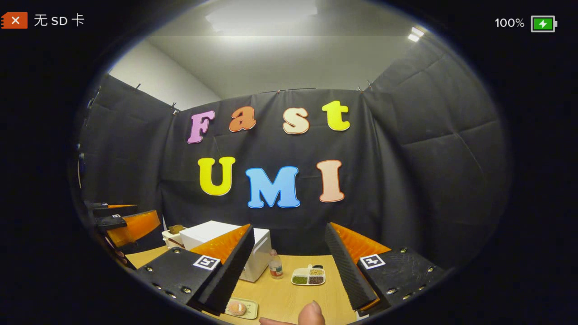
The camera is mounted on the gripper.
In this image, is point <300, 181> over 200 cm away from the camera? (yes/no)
no

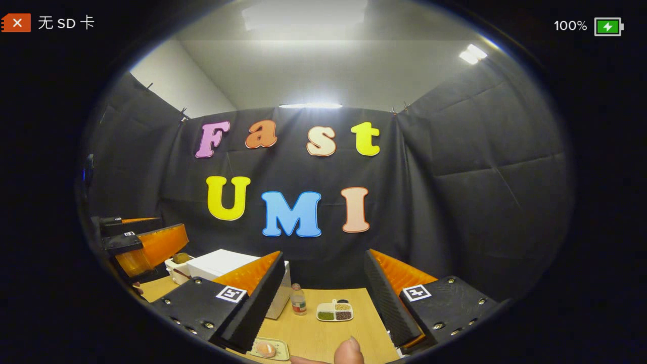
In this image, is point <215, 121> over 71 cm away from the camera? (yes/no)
yes

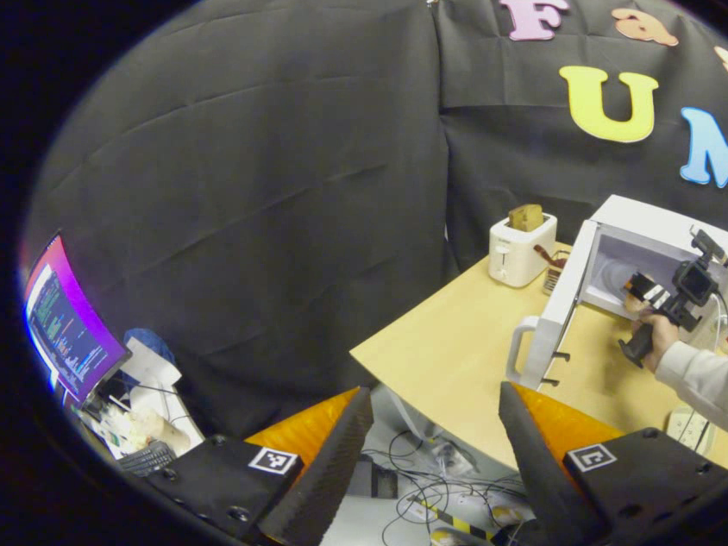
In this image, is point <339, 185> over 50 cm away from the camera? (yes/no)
yes

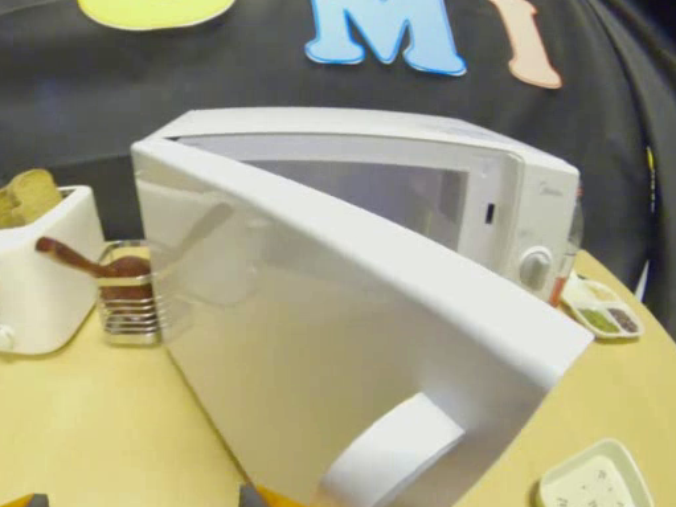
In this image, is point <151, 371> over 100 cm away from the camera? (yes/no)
no

